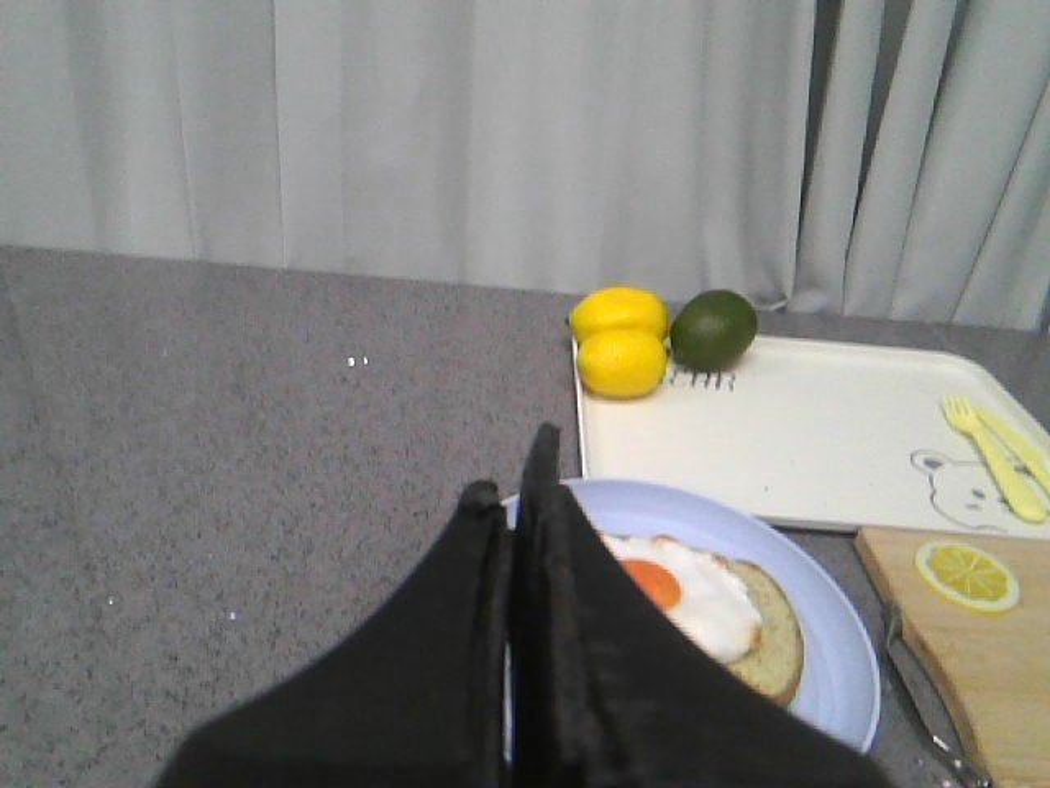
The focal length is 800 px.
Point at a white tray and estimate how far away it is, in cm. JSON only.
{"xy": [826, 435], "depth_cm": 63.9}
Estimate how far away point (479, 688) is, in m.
0.067
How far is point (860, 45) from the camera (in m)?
0.716
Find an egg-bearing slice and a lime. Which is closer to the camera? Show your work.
Egg-bearing slice: at (686, 581), depth ≈ 43.5 cm
Lime: at (716, 327), depth ≈ 68.2 cm
Compare the depths: 43.5 < 68.2
Closer to the camera: egg-bearing slice
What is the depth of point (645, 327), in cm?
67.5
